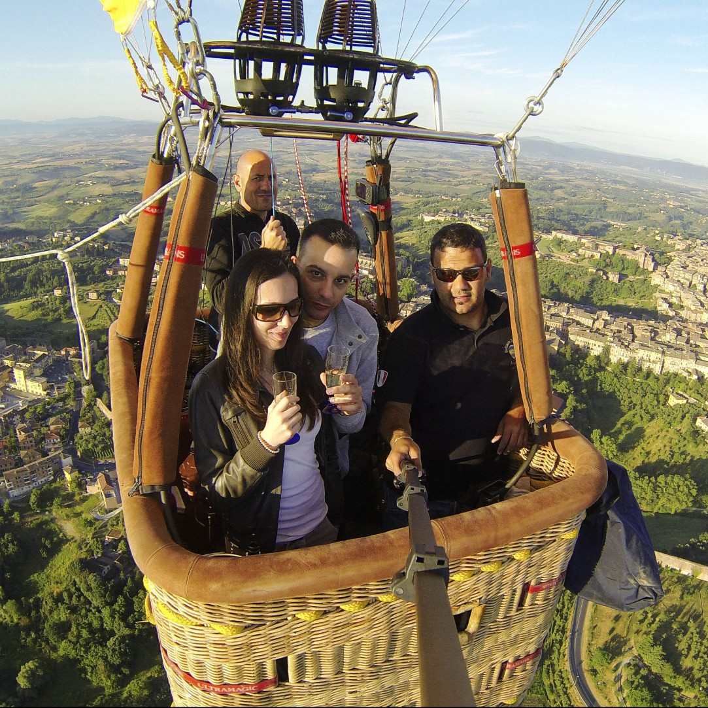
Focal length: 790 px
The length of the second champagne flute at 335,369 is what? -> 0.18 m
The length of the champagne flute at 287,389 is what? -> 0.18 m
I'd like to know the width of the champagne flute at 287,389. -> 0.06 m
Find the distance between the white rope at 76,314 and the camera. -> 2.34 m
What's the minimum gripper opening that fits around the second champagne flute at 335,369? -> 0.06 m
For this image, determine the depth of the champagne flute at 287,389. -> 1.93 m
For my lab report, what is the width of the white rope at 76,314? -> 0.02 m
